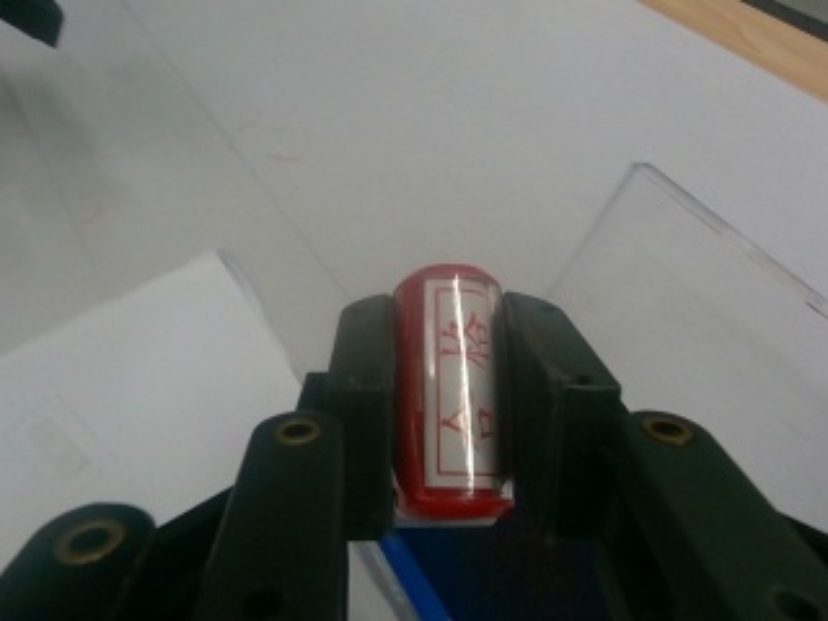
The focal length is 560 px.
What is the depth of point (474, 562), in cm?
17.6
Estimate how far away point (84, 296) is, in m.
0.26
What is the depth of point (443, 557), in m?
0.18
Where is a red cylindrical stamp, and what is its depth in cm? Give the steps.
Position in the image: (454, 389)
Endpoints: (441, 264), (455, 520)
Apparent size = √((455 - 441)² + (520 - 264)²) = 256 px
Real size ≈ 4.5 cm
Depth = focal length × real size / apparent size = 560 × 4.5 / 256 = 9.8 cm
